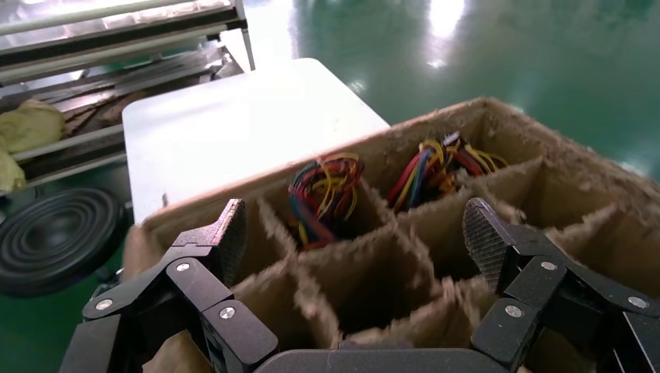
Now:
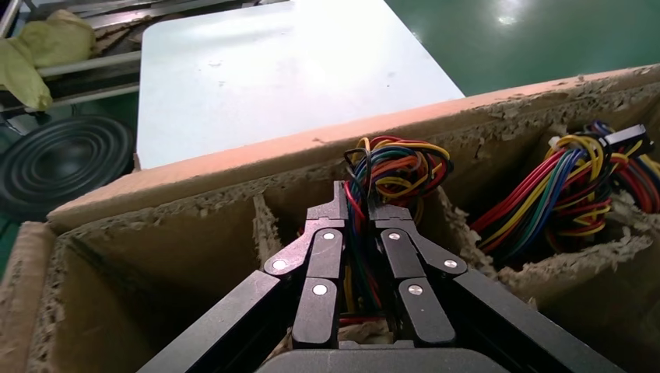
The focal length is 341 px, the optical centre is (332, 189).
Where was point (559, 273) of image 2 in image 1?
[427, 211]
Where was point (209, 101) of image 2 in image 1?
[189, 160]
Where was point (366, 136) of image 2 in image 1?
[317, 157]
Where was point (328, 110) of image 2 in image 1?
[289, 155]
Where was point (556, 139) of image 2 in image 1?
[421, 145]
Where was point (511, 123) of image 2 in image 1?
[400, 140]
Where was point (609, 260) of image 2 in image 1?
[451, 201]
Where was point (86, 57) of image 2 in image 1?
[58, 138]
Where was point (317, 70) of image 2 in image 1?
[276, 125]
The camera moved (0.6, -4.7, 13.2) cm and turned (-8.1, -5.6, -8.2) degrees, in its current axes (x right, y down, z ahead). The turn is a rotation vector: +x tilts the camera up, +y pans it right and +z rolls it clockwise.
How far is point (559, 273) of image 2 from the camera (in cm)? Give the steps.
In image 1: (427, 211)
Lens distortion: small
With the camera's turn undone = (427, 211) rotated by (8.1, 5.6, 8.2) degrees = (463, 179)
Disparity in x = 463 − 559 = -96 px
Pixels from centre = 463 − 332 = 131 px
Depth = (focal length × move right − pixels from centre × move ahead) / disparity = (341 × 0.6 − 131 × 13.2) / (-96) = (204.6 − 1729.2) / (-96) = -1524.6 / (-96) = 15.9 cm
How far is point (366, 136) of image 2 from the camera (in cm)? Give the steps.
In image 1: (317, 157)
Lens distortion: small
With the camera's turn undone = (317, 157) rotated by (8.1, 5.6, 8.2) degrees = (359, 108)
Disparity in y = 108 − 136 = -28 px
Pixels from centre = 108 − 189 = -81 px
Depth = (focal length × move down − pixels from centre × move ahead) / disparity = (341 × (-4.7) − (-81) × 13.2) / (-28) = (-1602.7 − (-1069.2)) / (-28) = -533.5 / (-28) = 19.1 cm
